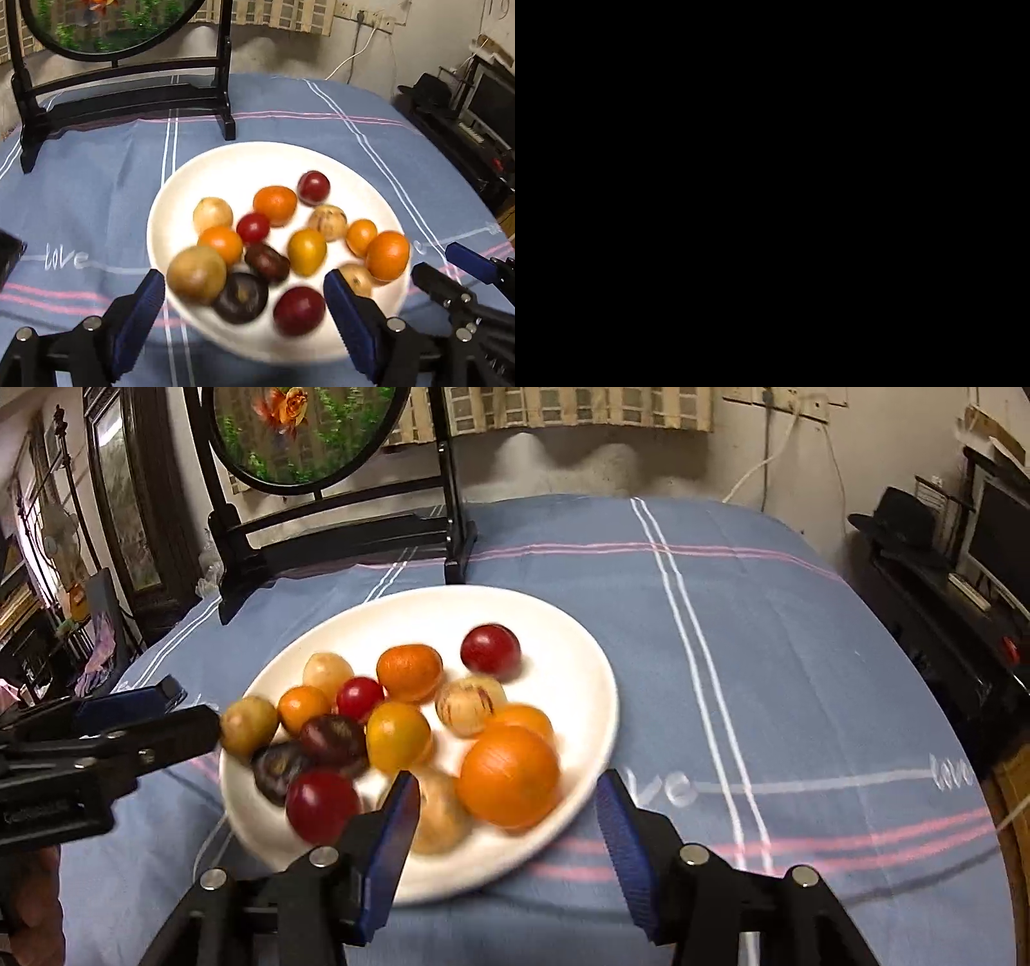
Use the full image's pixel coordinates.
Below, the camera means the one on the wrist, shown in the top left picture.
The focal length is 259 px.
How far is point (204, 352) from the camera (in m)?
0.175
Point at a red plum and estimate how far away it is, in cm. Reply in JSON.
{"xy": [299, 310], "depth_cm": 16.6}
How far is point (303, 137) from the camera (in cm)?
38.6
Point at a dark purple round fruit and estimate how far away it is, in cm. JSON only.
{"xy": [241, 297], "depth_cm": 18.1}
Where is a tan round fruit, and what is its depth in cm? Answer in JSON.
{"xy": [198, 274], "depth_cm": 16.3}
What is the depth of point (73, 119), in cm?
34.4
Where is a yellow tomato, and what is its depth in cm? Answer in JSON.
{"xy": [307, 251], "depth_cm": 20.9}
